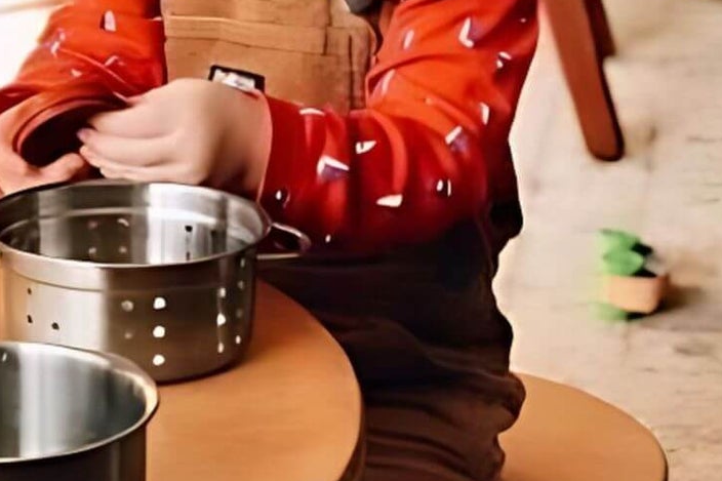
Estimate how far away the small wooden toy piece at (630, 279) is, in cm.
199.5
